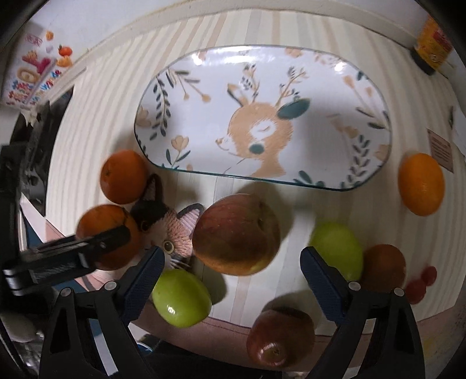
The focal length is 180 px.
Query: How wide is the brownish fruit @ 236,234 where the fingers would close on it?
A. 2.8cm
B. 5.7cm
Result: B
Query: Out of the brownish fruit @ 236,234 and the deer-print oval plate, which is closer in?
A. the brownish fruit
B. the deer-print oval plate
Result: A
Query: distance the deer-print oval plate @ 271,113 and the brownish fruit @ 236,234
A. 6.8cm
B. 12.4cm
Result: B
